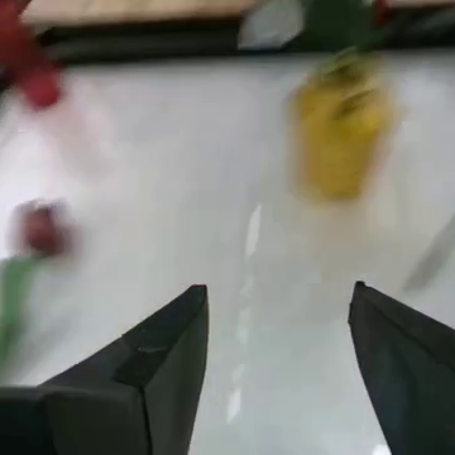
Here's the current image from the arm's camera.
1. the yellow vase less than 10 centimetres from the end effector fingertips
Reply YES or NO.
NO.
